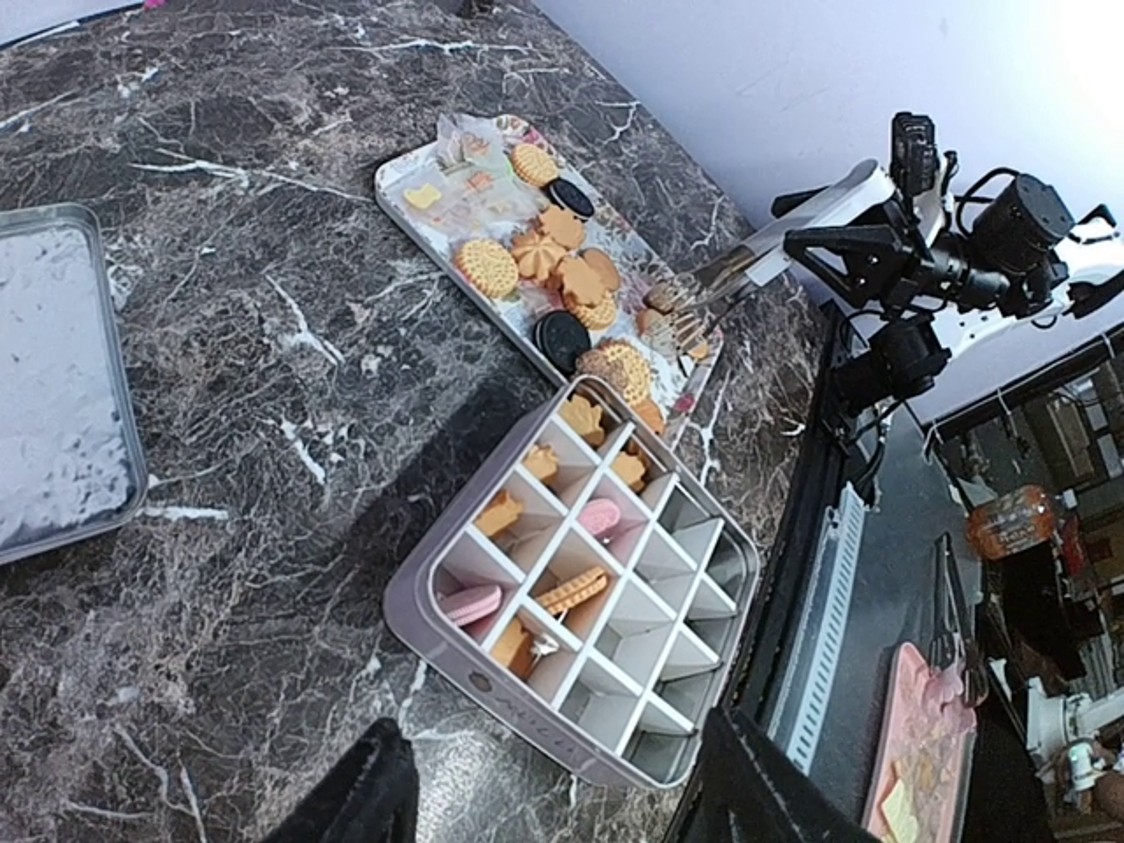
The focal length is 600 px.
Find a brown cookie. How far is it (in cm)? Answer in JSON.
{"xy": [559, 223], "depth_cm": 47.0}
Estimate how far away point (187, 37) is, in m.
0.346
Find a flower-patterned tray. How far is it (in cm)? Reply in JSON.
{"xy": [680, 378], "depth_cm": 50.8}
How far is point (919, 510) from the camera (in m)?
0.742
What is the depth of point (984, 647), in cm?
73.1
